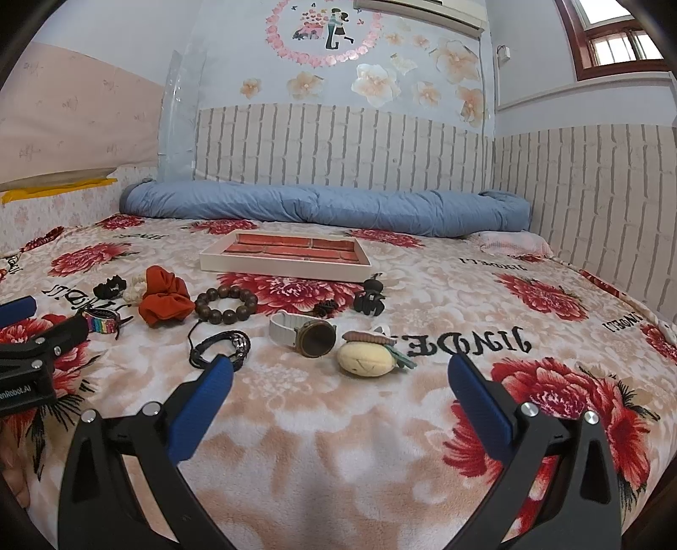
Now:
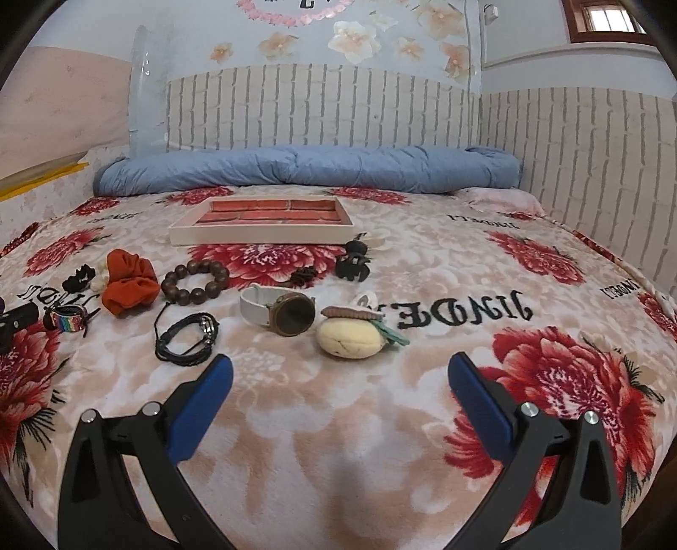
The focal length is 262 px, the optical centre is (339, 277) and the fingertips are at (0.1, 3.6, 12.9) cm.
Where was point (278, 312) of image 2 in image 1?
[304, 335]
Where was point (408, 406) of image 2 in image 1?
[414, 417]
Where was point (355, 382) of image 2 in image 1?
[369, 396]
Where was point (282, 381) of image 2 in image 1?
[306, 391]
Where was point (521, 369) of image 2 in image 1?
[515, 391]
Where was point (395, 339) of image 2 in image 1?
[405, 361]
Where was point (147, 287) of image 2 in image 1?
[183, 303]
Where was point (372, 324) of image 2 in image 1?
[385, 348]
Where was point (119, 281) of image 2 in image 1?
[155, 295]
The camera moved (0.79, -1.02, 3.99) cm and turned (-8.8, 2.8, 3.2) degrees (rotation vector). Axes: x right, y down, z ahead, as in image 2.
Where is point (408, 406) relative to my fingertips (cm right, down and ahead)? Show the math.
In image 1: (414, 417)
Lens distortion: too large to triangulate
Estimated depth ≈ 16.5 cm
Right of the camera ≈ 5.0 cm
Down from the camera ≈ 9.2 cm
Offset = (right, down, depth) - fingertips = (5.0, 9.2, 16.5) - (0.1, 3.6, 12.9) = (4.9, 5.6, 3.6) cm
Would the fingertips close on that exact spot? no
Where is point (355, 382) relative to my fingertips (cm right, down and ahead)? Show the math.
In image 1: (369, 396)
Lens distortion: too large to triangulate
Estimated depth ≈ 18.4 cm
Right of the camera ≈ 1.2 cm
Down from the camera ≈ 7.8 cm
Offset = (right, down, depth) - fingertips = (1.2, 7.8, 18.4) - (0.1, 3.6, 12.9) = (1.1, 4.2, 5.5) cm
Would the fingertips close on that exact spot? no
